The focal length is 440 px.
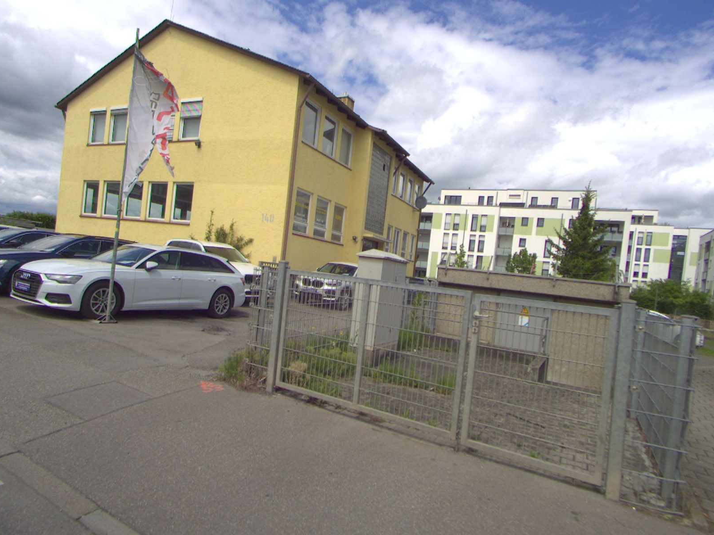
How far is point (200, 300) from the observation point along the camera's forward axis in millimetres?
9506

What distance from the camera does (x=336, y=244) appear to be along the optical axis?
19.6 meters

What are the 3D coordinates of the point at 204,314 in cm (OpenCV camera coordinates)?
(-369, 108, 1042)

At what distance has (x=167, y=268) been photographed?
9339mm

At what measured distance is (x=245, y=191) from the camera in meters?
16.8

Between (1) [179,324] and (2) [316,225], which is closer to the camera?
(1) [179,324]

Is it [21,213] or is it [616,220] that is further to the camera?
[616,220]

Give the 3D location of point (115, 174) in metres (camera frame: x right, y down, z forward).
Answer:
(-11.22, -4.15, 19.98)

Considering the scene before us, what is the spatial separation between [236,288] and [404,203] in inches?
719

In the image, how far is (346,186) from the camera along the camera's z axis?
2004cm

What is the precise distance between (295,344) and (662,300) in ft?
246

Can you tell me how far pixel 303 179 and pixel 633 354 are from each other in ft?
48.1

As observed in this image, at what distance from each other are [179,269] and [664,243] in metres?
93.2

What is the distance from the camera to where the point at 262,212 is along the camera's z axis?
16335mm

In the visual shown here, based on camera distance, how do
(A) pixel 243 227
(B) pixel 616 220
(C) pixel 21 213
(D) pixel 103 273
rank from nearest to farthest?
1. (D) pixel 103 273
2. (A) pixel 243 227
3. (C) pixel 21 213
4. (B) pixel 616 220

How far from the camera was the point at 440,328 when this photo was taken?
11769 millimetres

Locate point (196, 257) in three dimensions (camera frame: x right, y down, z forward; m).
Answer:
(-3.59, -0.22, 9.65)

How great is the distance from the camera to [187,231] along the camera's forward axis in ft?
58.8

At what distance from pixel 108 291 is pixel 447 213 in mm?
62754

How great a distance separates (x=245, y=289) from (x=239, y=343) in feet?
12.1

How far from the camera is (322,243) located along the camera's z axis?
60.8 ft

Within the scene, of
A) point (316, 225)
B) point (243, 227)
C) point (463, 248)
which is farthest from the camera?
point (463, 248)
